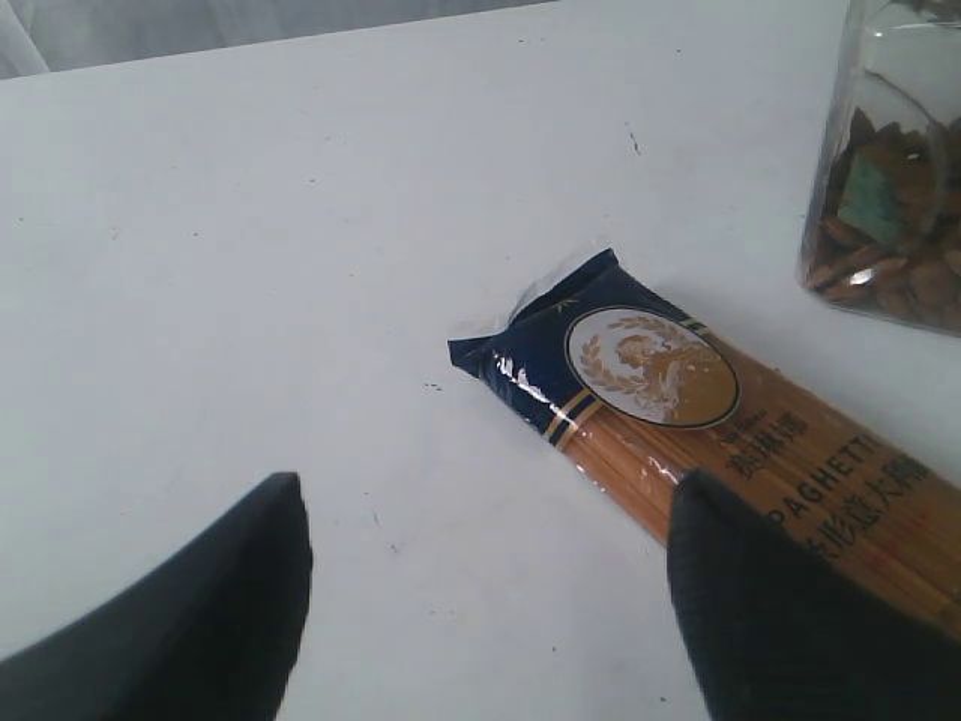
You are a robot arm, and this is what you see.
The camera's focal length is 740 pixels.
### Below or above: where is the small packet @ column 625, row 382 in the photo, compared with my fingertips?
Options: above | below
above

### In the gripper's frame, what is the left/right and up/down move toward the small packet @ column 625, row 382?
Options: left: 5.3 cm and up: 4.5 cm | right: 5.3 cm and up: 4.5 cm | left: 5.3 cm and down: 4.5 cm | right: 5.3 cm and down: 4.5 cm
right: 5.3 cm and down: 4.5 cm

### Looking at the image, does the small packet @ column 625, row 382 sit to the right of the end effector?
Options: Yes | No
Yes

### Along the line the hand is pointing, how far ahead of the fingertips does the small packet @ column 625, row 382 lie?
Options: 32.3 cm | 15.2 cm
15.2 cm

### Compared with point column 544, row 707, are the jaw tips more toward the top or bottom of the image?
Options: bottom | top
top

